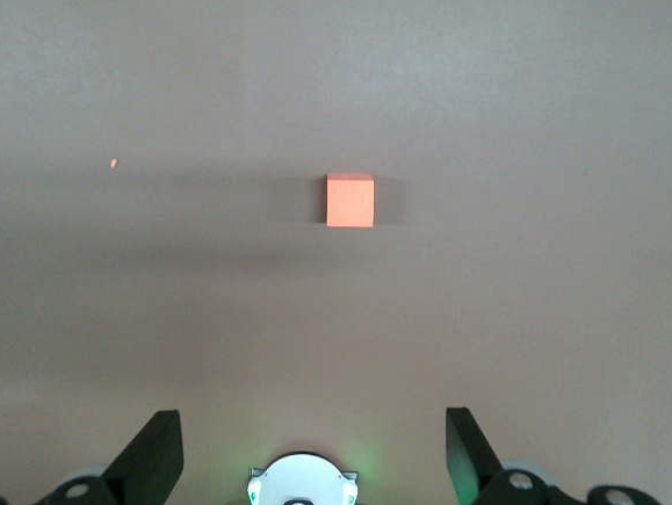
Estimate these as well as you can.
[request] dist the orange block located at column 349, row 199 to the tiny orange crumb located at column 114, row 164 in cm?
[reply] approximately 33.8 centimeters
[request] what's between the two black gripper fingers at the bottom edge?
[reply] a white rounded device with glowing green bits is between them.
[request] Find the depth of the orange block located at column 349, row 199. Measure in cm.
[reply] approximately 57.5 centimeters
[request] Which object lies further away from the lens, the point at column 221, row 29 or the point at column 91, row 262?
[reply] the point at column 91, row 262
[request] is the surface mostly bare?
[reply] yes, mostly bare
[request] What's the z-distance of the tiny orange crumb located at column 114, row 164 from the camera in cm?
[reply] approximately 63.1 centimeters
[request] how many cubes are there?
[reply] there is one cube.
